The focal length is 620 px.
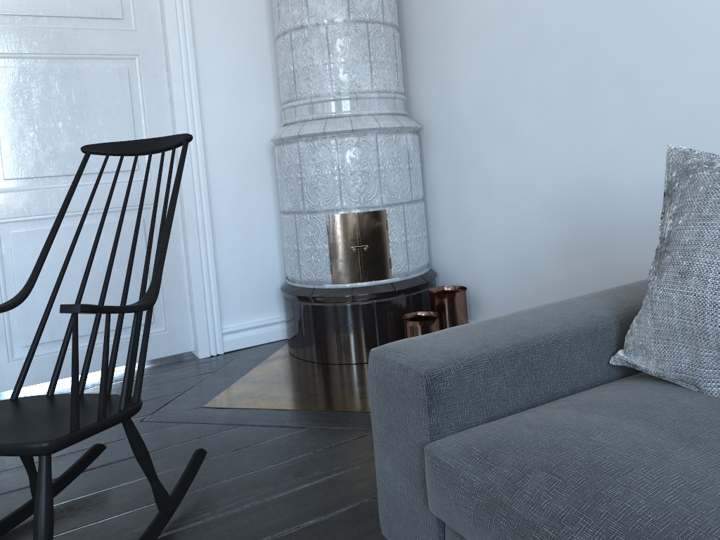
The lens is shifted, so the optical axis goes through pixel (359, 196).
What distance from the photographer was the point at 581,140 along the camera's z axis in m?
2.19

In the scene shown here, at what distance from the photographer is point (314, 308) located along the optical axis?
9.07ft

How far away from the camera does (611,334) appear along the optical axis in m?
1.32

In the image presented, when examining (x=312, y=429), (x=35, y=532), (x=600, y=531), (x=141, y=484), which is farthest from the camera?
(x=312, y=429)

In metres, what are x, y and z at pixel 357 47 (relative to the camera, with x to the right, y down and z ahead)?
(-0.01, -0.66, 2.75)

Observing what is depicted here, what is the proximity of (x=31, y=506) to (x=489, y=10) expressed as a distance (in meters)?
2.30

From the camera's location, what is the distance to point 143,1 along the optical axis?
117 inches

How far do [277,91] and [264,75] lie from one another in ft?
0.35

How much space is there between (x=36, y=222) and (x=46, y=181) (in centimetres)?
19

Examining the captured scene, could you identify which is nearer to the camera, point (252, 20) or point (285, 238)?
point (285, 238)

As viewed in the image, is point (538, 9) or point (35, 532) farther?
point (538, 9)

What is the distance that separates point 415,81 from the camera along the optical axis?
3.05 metres

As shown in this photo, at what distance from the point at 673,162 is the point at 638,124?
2.28 feet

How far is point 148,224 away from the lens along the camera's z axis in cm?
299

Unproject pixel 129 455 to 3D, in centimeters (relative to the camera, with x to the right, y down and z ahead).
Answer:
(-74, 83, 199)

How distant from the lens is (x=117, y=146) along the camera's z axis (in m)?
1.92

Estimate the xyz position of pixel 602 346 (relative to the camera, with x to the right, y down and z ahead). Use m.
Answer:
(0.51, 0.32, 1.31)

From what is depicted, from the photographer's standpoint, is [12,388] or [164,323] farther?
[164,323]

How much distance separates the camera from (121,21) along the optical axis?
2939 millimetres

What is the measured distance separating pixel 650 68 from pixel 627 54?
10 centimetres

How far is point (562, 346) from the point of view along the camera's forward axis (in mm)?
1255

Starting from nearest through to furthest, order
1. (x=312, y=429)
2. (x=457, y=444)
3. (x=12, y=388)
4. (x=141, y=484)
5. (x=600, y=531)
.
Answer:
(x=600, y=531)
(x=457, y=444)
(x=141, y=484)
(x=312, y=429)
(x=12, y=388)

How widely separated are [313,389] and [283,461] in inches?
23.0
